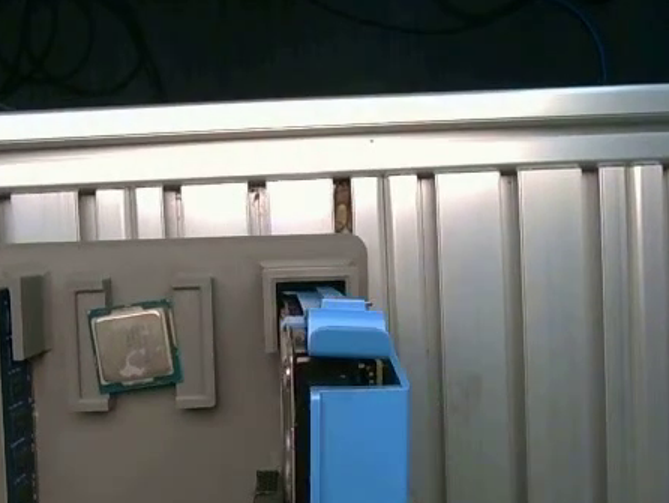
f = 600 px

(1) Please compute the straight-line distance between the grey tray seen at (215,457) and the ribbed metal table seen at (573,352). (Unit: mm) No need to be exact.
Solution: They're about 178 millimetres apart.
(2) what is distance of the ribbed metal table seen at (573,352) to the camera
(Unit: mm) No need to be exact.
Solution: Roughly 291 millimetres.
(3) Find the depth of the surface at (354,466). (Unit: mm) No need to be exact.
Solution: Around 109 millimetres.
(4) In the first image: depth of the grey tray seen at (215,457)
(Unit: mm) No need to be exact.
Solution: Close to 268 millimetres.
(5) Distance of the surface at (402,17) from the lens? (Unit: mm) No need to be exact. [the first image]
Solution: Somewhere near 1127 millimetres.
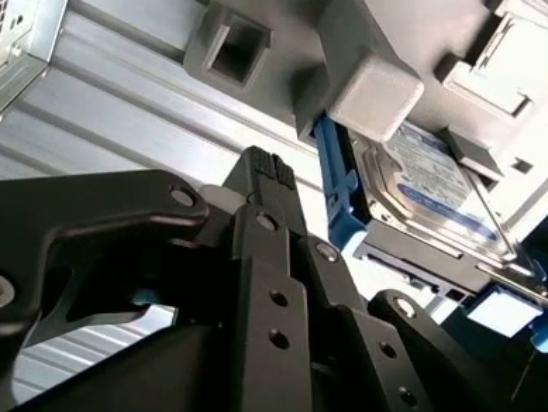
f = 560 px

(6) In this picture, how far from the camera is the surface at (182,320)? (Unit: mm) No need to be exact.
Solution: Its depth is about 113 millimetres.
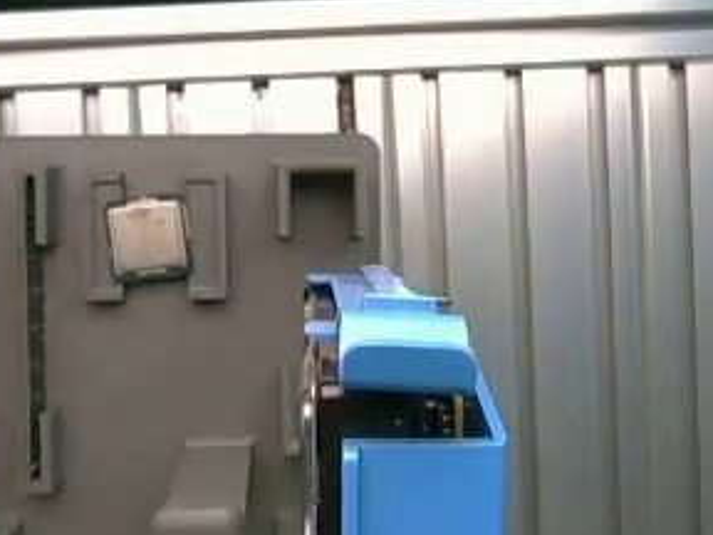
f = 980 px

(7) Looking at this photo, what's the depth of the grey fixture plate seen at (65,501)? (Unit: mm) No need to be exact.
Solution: I'd say 454 millimetres.
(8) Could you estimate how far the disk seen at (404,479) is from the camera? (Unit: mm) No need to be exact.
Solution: Close to 113 millimetres.
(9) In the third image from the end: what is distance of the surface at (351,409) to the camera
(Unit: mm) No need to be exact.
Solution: Roughly 109 millimetres.
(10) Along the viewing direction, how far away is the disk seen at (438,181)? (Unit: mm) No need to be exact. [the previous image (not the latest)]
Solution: It's roughly 302 millimetres from the lens.
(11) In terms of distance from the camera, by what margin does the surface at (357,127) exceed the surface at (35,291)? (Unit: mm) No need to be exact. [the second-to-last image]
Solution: The surface at (357,127) is farther by 150 millimetres.
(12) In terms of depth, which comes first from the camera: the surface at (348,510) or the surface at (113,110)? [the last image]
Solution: The surface at (348,510) is closest.
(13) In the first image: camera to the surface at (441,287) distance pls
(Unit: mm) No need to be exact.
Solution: 286 millimetres or so.
